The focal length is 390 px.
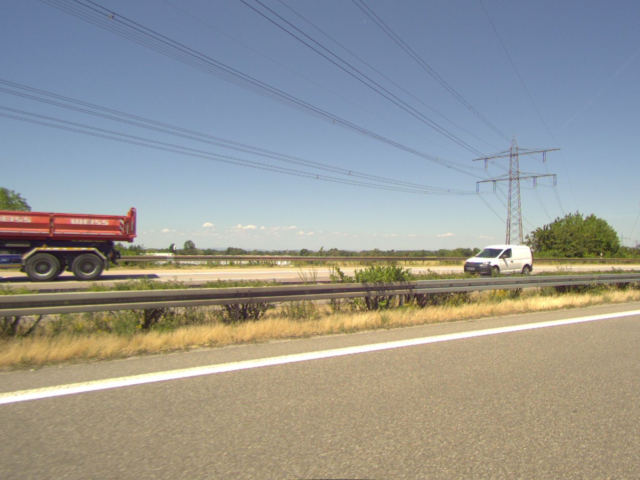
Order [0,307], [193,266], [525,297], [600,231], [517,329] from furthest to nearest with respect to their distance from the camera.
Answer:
1. [600,231]
2. [193,266]
3. [525,297]
4. [517,329]
5. [0,307]

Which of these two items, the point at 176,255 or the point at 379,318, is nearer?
the point at 379,318

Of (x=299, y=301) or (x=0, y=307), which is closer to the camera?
(x=0, y=307)

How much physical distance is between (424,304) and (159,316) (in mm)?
5665

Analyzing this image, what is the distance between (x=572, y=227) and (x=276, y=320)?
5574 centimetres

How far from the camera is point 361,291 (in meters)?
8.48

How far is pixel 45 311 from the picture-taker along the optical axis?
19.5 feet

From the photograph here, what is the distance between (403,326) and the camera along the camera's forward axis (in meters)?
7.16

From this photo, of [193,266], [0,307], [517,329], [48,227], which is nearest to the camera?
[0,307]

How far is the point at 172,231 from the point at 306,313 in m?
11.6

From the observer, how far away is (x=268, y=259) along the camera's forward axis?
106 ft

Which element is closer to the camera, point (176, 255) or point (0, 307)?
point (0, 307)

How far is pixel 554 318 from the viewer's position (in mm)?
8052

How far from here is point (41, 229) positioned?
1546 centimetres

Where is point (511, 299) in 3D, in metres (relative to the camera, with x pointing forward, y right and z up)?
(10.16, 5.04, -1.52)

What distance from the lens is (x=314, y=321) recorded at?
752cm

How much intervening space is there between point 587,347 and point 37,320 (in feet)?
28.4

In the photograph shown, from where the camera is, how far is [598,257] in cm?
4627

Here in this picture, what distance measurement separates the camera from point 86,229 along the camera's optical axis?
53.8 feet

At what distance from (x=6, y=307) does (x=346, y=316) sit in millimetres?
5341

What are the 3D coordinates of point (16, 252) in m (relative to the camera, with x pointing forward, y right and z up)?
(15.19, -11.26, -0.44)

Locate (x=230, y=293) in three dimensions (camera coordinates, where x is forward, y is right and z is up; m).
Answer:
(7.23, -1.62, -0.94)

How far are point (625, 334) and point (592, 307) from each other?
3.36 metres
